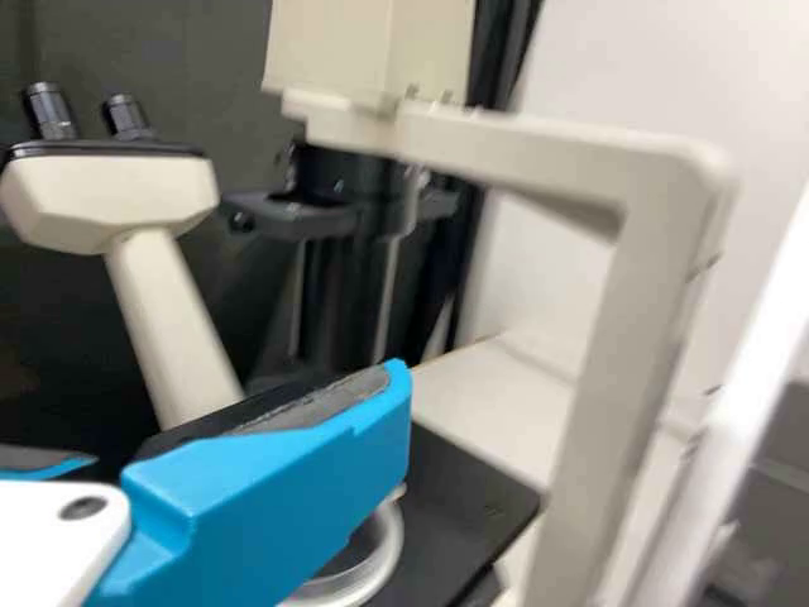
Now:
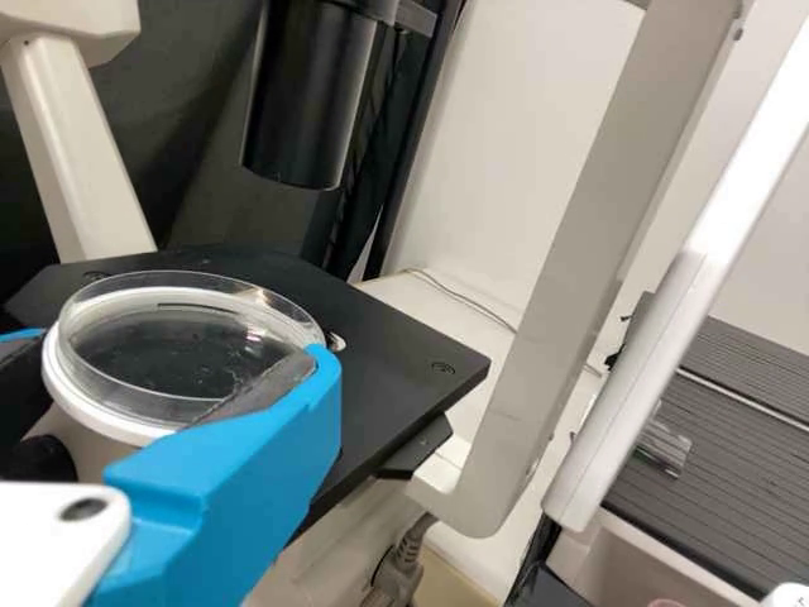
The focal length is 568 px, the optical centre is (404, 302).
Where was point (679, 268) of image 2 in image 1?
[709, 443]
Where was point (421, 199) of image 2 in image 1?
[493, 268]
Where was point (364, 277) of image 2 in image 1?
[444, 348]
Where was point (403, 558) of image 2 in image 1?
out of view
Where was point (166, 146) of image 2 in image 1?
[252, 256]
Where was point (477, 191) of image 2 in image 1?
[548, 258]
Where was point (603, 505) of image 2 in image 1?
out of view
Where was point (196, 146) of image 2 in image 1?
[279, 251]
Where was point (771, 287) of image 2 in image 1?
out of view
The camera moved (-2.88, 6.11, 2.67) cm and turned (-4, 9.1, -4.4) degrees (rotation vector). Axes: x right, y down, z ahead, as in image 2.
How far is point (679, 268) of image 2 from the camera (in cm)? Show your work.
Match in image 1: (709, 443)
Lens distortion: small
Corrected for the turn = (709, 443) rotated by (4, -9.1, 4.4) degrees = (589, 411)
Shift in y = 411 - 268 = 143 px
Pixels from centre = 411 - 302 = 109 px
Depth = (focal length · move down - pixels from centre · move ahead) / shift = (568 · 6.11 - 109 · 2.67) / 143 = (3470.48 - 291.03) / 143 = 3179.45 / 143 = 22.2 cm
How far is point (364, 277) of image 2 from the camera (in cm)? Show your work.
Match in image 1: (444, 348)
Lens distortion: small
Corrected for the turn = (444, 348) rotated by (4, -9.1, 4.4) degrees = (352, 308)
Shift in y = 308 - 277 = 31 px
Pixels from centre = 308 - 302 = 6 px
Depth = (focal length · move down - pixels from centre · move ahead) / shift = (568 · 6.11 - 6 · 2.67) / 31 = (3470.48 - 16.02) / 31 = 3454.46 / 31 = 111.4 cm
